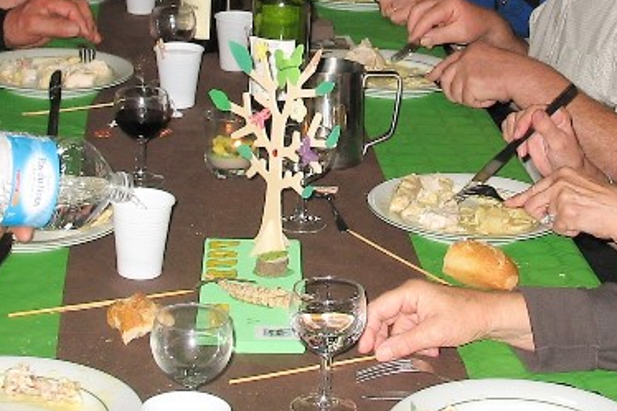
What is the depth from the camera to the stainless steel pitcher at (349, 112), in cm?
235.4
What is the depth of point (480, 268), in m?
1.92
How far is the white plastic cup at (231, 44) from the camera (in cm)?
309.0
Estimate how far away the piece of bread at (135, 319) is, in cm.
171.9
